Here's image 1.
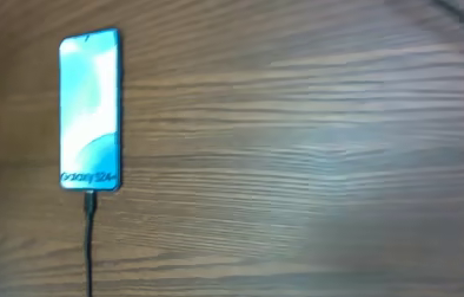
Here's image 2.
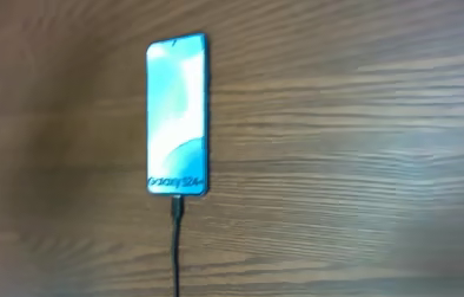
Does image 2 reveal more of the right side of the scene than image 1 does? No
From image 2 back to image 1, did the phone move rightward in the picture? No
